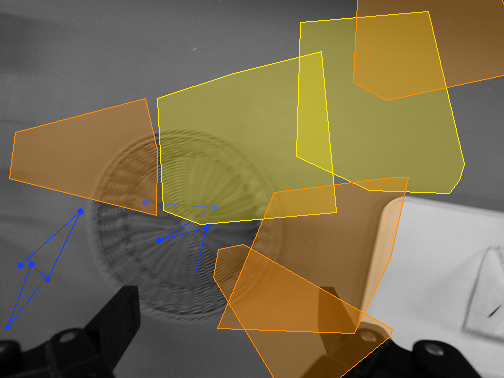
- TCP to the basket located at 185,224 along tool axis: 32.6 cm
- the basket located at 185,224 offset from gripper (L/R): Left by 9.7 cm
